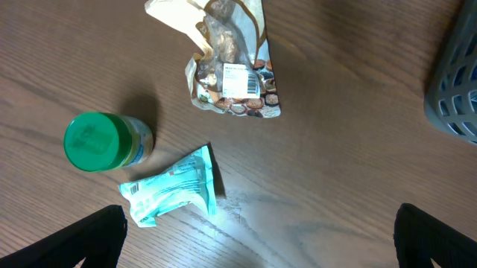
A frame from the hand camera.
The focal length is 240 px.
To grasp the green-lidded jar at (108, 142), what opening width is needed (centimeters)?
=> About 6.1 cm.
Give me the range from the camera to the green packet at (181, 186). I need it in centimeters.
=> About 28.7 cm.
